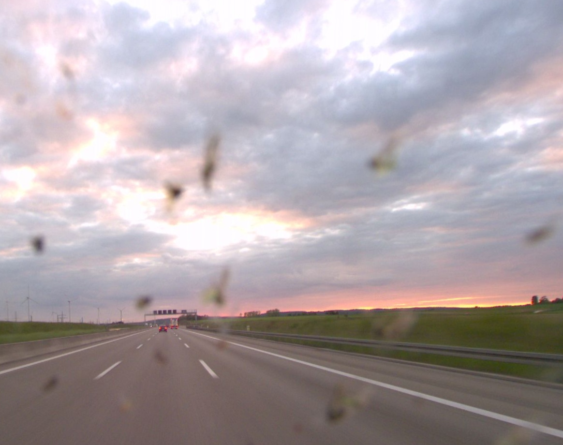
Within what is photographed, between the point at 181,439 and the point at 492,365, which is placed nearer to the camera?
the point at 181,439

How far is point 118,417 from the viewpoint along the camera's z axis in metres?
6.80

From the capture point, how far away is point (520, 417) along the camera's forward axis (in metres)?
7.91

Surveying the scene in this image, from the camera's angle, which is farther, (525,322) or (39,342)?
(39,342)

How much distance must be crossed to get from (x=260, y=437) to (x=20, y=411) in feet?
14.8

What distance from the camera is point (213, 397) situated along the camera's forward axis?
9024 millimetres

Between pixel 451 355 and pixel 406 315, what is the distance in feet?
35.0

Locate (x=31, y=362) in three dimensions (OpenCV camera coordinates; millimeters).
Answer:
(-10401, 5546, 17312)

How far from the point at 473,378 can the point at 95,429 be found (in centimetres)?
1023

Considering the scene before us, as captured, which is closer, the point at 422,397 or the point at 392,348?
the point at 422,397

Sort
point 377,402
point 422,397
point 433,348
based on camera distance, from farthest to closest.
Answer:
point 433,348 → point 422,397 → point 377,402

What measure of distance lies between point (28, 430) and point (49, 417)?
1011 millimetres

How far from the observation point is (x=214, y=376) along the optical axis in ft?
41.9

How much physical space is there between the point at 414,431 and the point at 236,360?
41.5 feet

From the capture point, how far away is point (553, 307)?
57.1 feet

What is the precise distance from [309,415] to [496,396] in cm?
452

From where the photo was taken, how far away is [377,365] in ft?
54.0

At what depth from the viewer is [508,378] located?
522 inches

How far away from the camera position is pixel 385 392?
10332 mm

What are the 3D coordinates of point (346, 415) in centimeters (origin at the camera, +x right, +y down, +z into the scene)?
(102, 304, 756)

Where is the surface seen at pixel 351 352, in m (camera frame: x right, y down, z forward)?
(3.18, 6.08, 23.06)

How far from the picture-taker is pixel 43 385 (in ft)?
33.9

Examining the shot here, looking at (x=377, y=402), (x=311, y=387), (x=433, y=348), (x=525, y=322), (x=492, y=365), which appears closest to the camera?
(x=377, y=402)
